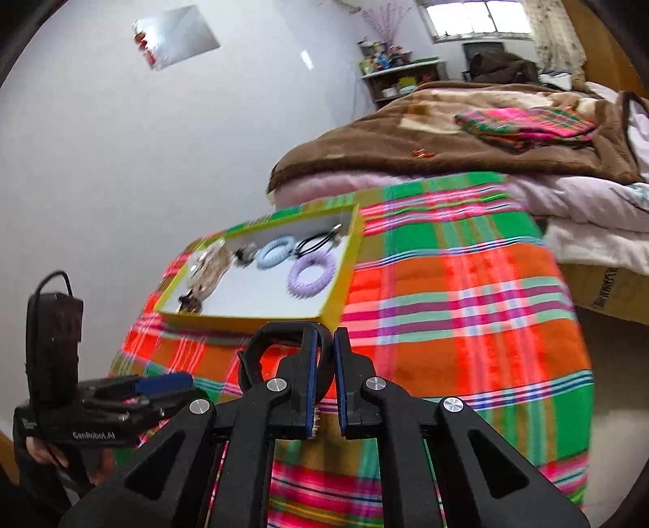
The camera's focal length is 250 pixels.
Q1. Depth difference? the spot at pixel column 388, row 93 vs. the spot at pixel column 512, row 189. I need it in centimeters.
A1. My estimate is 146.1 centimeters.

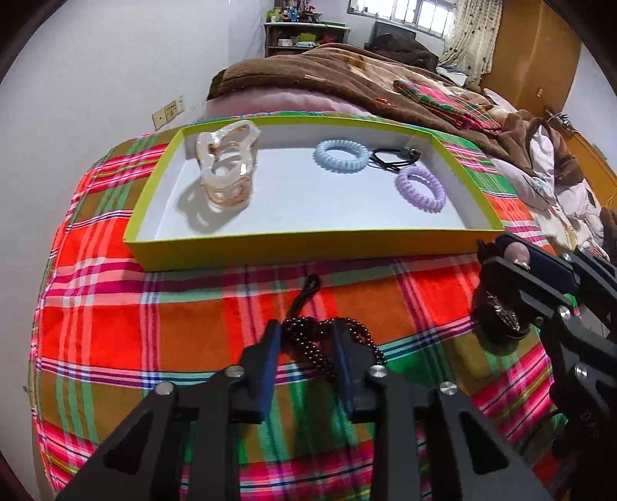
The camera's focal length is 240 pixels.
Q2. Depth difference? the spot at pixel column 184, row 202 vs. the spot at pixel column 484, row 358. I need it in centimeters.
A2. My estimate is 5.2 centimeters.

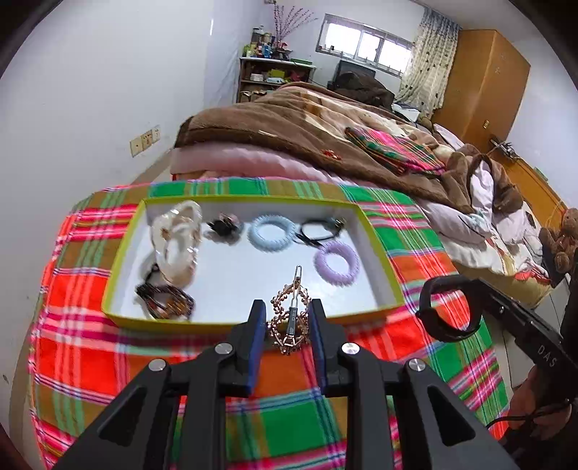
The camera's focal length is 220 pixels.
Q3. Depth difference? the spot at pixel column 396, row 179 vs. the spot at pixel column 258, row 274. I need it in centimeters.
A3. My estimate is 28.4 centimeters.

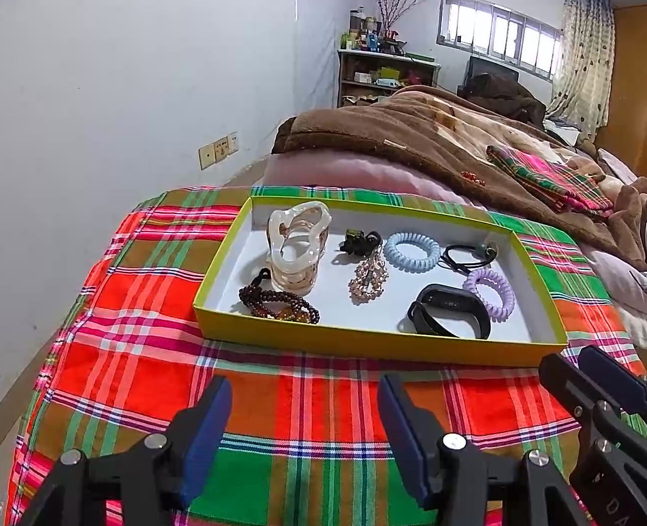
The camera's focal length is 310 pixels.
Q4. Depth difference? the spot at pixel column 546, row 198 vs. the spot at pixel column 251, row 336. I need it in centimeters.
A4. My estimate is 36.2 centimeters.

